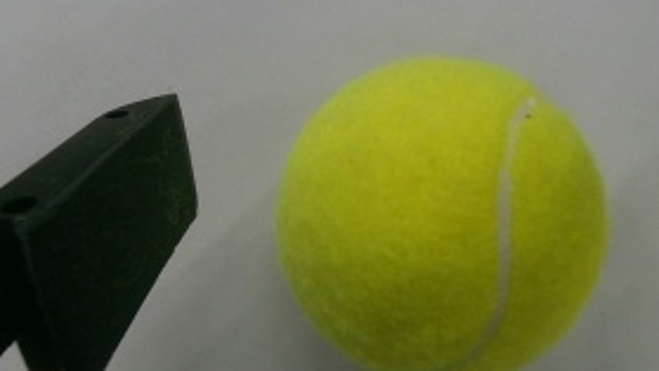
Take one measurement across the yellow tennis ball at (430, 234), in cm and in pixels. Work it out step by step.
Real size ≈ 5.7 cm
Edges: (336, 346), (545, 99)
Size in pixels = √((545 - 336)² + (346 - 99)²) = 324 px
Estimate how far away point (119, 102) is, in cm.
13.9
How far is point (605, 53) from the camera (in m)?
0.156
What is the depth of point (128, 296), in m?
0.074
